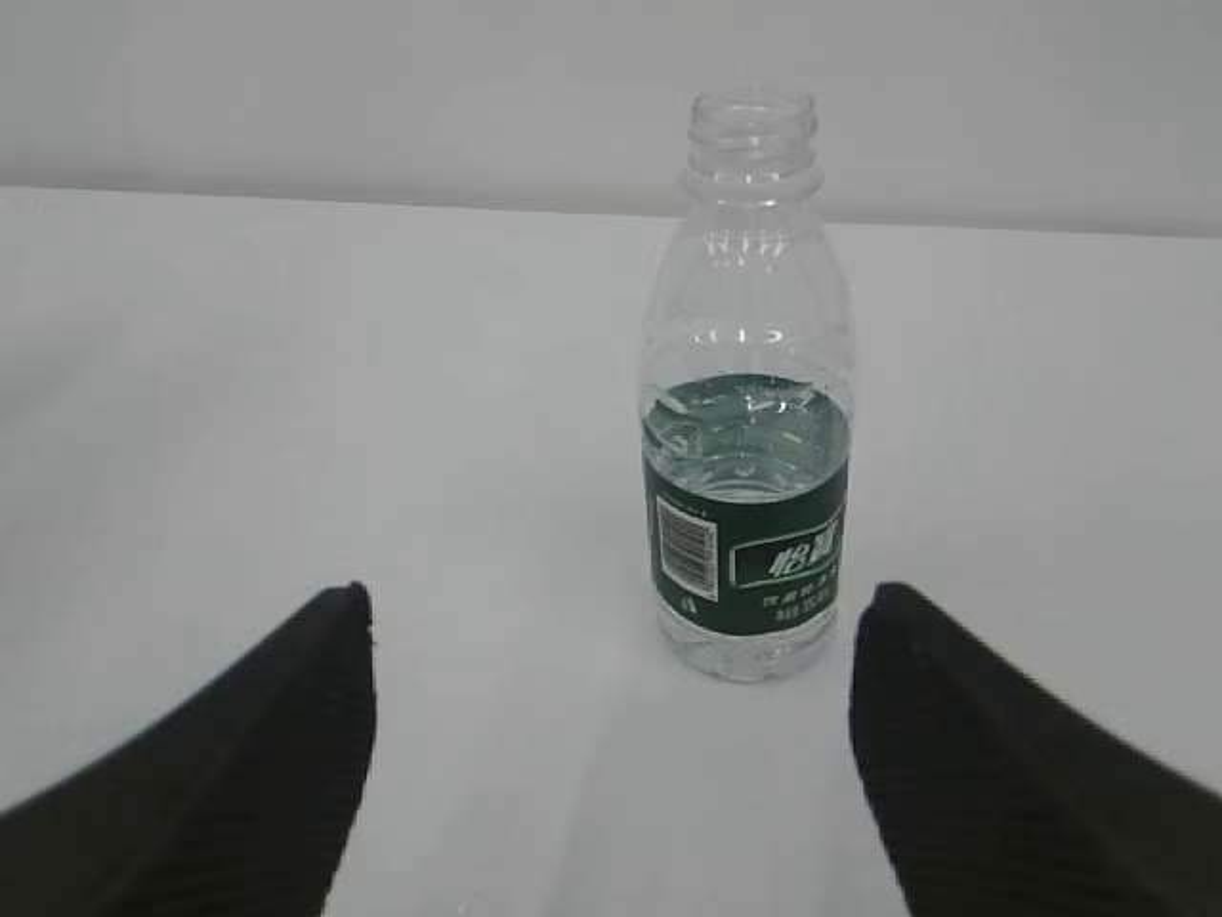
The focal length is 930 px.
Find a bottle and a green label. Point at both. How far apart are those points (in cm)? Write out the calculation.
Bottle: at (745, 405), depth ≈ 23.7 cm
Green label: at (739, 568), depth ≈ 25.7 cm
Offset in the image plane ≈ 4.4 cm
Depth offset = 25.7 − 23.7 = 2.0 cm
Total distance = √(offset in the image plane² + depth offset²) = √(4.4² + 2.0²) = 4.8 cm
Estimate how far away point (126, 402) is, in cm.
43.7
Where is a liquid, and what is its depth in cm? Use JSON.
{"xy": [728, 438], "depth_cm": 24.0}
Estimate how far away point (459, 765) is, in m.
0.275
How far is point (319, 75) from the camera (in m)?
0.595
